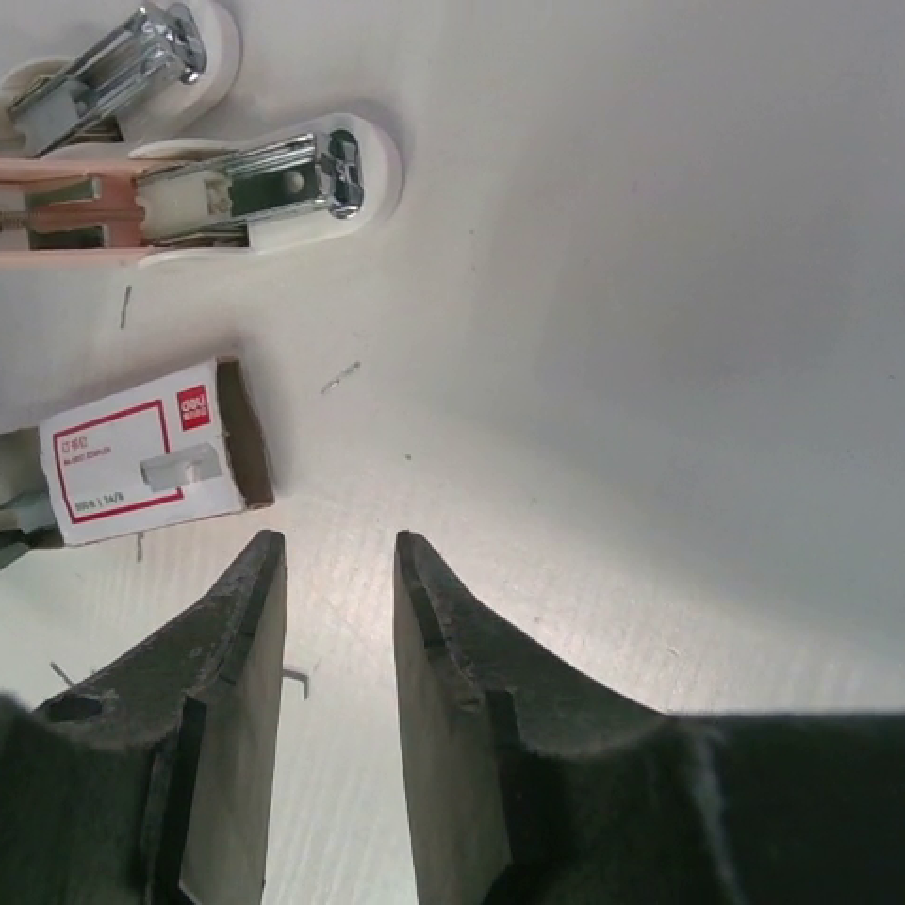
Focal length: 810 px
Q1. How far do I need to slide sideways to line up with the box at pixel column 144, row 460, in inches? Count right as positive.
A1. -2.0

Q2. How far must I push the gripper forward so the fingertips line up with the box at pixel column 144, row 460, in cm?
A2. 5.1

